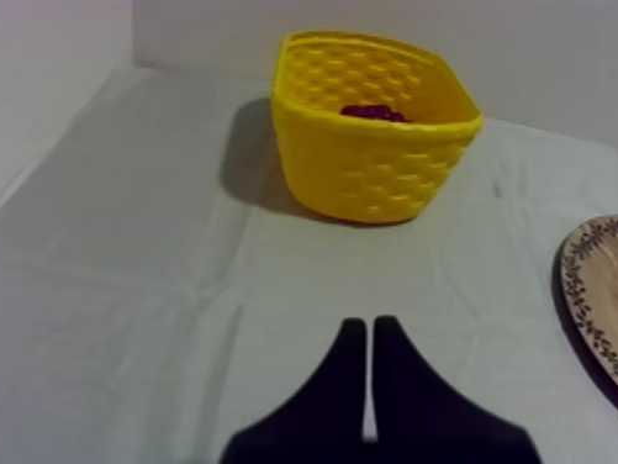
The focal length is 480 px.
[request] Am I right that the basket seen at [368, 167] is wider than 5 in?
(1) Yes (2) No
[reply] 1
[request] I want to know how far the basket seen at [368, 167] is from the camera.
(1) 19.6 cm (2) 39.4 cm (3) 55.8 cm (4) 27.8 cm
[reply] 2
